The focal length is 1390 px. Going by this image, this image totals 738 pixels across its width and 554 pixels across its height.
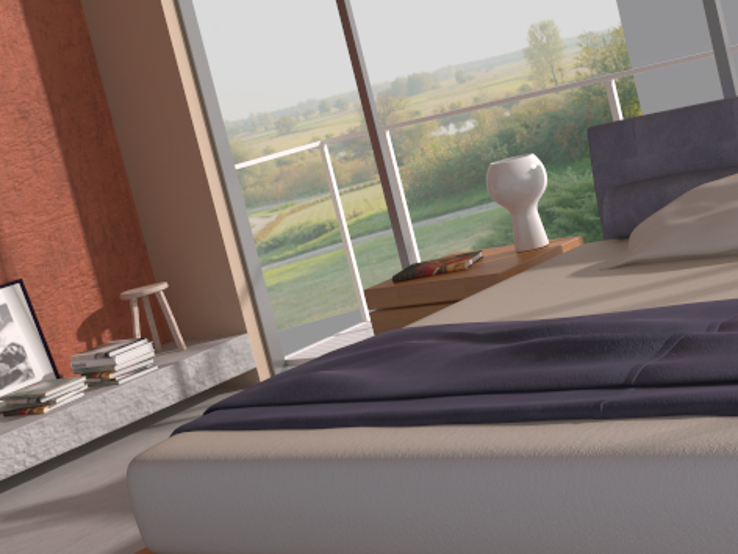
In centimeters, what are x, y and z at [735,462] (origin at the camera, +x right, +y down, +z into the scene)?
(60, 30, 229)

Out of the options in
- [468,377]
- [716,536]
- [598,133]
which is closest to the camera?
[716,536]

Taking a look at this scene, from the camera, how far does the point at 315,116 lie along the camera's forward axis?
78.1 feet

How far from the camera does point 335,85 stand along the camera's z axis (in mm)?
23812

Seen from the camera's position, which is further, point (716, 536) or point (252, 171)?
point (252, 171)

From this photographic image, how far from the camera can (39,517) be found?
5339 millimetres

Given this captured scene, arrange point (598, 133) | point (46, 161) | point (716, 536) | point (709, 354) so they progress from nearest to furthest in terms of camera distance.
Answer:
point (716, 536), point (709, 354), point (598, 133), point (46, 161)

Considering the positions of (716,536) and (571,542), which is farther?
(571,542)

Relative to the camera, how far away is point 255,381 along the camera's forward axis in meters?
6.88

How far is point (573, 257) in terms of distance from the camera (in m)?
4.67

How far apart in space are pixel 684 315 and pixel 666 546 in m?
0.96

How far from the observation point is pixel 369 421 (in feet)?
9.96

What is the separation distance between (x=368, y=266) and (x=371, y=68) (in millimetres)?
3440

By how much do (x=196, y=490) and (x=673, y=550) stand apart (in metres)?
1.19

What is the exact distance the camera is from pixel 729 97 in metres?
4.65

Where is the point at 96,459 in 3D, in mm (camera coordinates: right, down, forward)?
(-1208, 806, 6123)

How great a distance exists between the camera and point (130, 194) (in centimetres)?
710

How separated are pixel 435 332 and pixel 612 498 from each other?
1360 millimetres

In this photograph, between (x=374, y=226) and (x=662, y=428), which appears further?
(x=374, y=226)

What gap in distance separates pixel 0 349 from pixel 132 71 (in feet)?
5.07

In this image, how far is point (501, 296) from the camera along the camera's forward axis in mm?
4258

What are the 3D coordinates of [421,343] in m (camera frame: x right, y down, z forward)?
(0.14, 0.17, 3.62)

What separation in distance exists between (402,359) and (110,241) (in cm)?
375
